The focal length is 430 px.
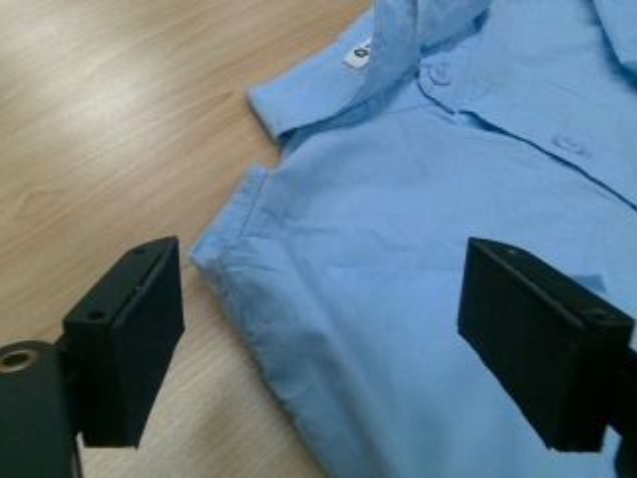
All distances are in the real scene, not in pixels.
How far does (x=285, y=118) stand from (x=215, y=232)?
0.212 ft

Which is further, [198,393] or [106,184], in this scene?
[106,184]

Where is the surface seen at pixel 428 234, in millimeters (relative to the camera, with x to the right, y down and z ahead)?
(41, -2, 168)

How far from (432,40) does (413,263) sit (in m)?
0.123

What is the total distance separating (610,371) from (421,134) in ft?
0.470

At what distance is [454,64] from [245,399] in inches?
7.31

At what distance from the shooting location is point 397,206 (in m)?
0.174

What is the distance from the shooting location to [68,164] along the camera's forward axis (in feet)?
0.592

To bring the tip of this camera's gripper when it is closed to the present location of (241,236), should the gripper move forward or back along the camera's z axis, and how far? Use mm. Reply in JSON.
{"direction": "forward", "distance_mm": 38}

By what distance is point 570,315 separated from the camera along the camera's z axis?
0.071 m

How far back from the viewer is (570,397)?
7.2 cm

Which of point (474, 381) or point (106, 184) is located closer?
point (474, 381)

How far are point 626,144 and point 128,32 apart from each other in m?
0.257

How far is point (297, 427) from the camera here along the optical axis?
122 mm

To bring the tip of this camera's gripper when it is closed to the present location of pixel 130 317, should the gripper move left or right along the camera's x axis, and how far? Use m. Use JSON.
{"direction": "left", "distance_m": 0.032}

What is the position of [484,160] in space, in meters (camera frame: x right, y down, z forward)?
(0.070, -0.034, 0.190)

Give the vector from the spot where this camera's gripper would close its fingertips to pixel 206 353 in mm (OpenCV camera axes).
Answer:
(-38, 31, 28)

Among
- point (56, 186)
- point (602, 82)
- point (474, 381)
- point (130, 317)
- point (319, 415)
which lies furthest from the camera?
point (602, 82)

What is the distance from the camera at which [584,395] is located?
71 millimetres

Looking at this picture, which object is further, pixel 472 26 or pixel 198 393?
pixel 472 26

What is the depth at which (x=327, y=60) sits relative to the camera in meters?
0.225

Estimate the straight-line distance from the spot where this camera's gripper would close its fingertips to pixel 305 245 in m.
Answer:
0.046

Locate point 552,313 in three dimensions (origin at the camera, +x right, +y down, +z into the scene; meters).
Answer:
(0.039, 0.012, 0.075)

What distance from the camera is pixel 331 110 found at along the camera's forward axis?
18.5 cm

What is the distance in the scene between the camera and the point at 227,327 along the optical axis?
148 mm

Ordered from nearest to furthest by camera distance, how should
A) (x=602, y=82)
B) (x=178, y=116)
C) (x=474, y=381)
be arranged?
1. (x=474, y=381)
2. (x=178, y=116)
3. (x=602, y=82)

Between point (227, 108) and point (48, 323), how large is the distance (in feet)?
0.402
